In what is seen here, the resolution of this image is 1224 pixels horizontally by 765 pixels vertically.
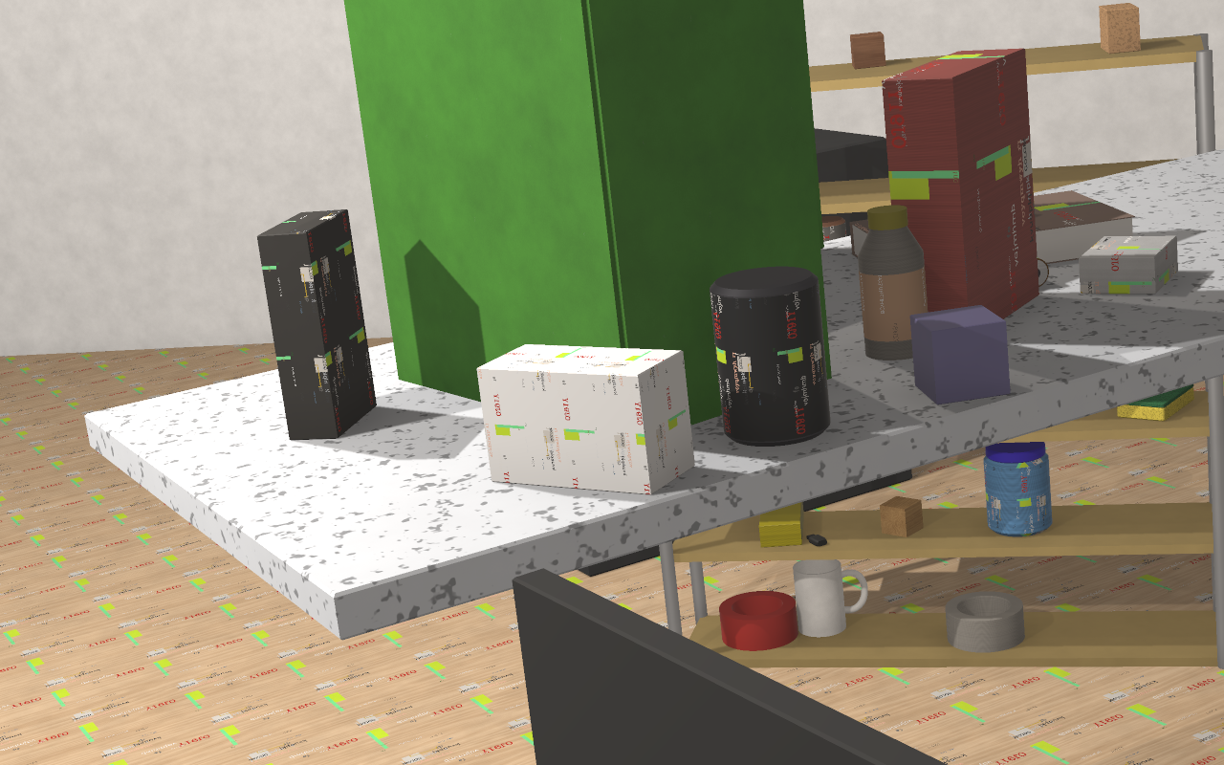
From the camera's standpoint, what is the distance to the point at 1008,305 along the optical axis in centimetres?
163.6

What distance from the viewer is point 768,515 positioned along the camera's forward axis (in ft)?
9.484

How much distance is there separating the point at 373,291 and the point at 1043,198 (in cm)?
334.5

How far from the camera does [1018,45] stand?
179.37 inches

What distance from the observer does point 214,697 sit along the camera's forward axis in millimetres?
3013

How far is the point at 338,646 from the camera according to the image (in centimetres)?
315.2

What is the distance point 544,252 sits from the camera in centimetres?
144.5

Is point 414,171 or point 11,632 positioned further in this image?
point 11,632

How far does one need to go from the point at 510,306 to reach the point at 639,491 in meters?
0.249

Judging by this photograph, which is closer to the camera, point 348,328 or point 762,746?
point 762,746

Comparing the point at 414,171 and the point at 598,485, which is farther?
the point at 414,171

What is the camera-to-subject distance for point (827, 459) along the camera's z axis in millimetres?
1350

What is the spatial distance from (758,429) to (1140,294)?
45.6 centimetres

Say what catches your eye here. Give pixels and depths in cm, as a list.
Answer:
- box (966, 176): 155.1 cm

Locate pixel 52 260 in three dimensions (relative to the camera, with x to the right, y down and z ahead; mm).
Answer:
(-1469, -320, 5308)

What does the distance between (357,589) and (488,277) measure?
378 mm

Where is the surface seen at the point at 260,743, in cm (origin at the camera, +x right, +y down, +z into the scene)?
(-49.3, 50.6, 283.6)

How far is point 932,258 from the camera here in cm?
157.0
